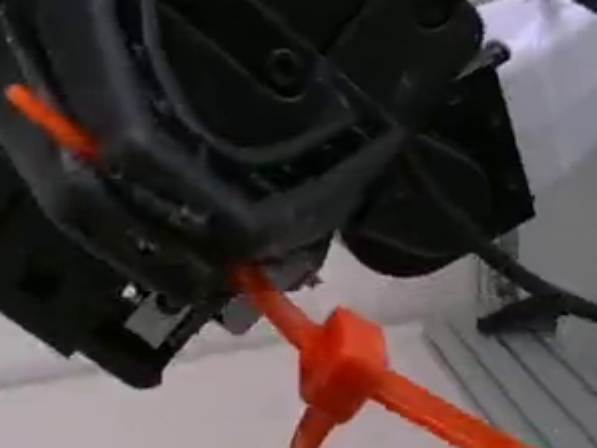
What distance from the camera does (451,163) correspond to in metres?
0.23

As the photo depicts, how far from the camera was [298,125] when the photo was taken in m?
0.12

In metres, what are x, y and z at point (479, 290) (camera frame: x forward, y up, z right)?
(0.982, -0.083, 0.224)

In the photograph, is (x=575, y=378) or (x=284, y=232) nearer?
(x=284, y=232)

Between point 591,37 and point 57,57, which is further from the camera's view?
point 591,37

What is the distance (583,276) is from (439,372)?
0.962ft

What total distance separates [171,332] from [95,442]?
713mm

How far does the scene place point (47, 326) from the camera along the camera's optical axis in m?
0.15

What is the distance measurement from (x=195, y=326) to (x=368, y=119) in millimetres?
58

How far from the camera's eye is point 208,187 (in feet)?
0.24

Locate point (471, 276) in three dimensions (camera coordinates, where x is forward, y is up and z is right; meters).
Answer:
(0.989, -0.066, 0.216)

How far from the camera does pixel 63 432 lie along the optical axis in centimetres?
83.7

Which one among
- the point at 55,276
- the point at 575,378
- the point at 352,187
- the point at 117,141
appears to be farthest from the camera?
the point at 575,378

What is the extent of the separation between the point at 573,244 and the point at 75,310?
0.97 metres

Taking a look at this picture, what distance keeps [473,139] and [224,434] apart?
62.8 centimetres

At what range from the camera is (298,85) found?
0.13m

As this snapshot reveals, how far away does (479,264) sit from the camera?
979 mm

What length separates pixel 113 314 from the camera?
0.15 metres

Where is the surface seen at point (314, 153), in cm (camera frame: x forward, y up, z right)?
(10.6, 0.9, 0.2)

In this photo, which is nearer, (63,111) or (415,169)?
(63,111)

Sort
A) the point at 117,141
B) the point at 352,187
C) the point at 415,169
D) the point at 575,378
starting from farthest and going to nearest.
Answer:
the point at 575,378
the point at 415,169
the point at 352,187
the point at 117,141

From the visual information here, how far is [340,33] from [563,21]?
5.75 inches

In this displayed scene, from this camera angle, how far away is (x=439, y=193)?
0.731 feet
